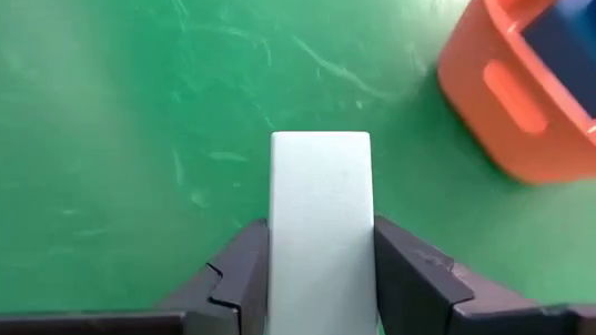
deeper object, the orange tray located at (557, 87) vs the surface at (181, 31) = surface at (181, 31)
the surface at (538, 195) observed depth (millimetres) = 172
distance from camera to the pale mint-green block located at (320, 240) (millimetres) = 99
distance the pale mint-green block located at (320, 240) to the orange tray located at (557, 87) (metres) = 0.099
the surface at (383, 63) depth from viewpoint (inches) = 7.2
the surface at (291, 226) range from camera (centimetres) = 10.0
